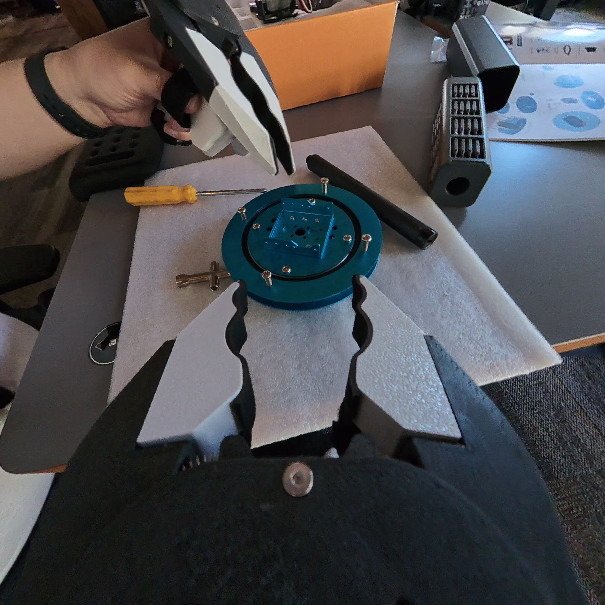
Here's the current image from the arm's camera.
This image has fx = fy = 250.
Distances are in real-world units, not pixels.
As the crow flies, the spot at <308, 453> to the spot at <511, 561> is twelve centimetres.
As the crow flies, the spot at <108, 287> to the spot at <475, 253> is thirty-one centimetres.
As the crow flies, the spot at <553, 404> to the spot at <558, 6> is two hundred eighteen centimetres.
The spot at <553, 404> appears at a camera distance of seventy-six centimetres.
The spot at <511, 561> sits four centimetres from the camera.
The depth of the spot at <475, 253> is twenty-one centimetres.
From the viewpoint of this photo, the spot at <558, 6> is one hundred forty-two centimetres away.
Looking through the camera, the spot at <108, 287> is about twenty-two centimetres away.
